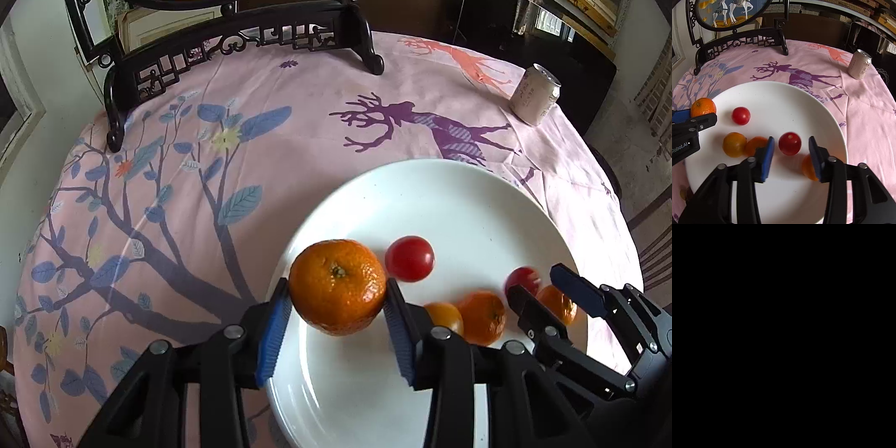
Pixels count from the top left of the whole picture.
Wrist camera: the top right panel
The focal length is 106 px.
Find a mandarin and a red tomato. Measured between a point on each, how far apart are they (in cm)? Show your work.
Mandarin: pixel (703, 107), depth ≈ 10.8 cm
Red tomato: pixel (790, 143), depth ≈ 12.1 cm
Offset in the image plane ≈ 12.7 cm
Depth offset = 12.1 - 10.8 = 1.3 cm
Distance = sqrt(offset in the image plane^2 + depth offset^2) = sqrt(12.7^2 + 1.3^2) = 12.8 cm
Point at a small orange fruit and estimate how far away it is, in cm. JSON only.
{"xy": [755, 145], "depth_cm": 12.2}
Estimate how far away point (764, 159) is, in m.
0.074
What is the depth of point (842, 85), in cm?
25.0
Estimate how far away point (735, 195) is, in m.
0.101
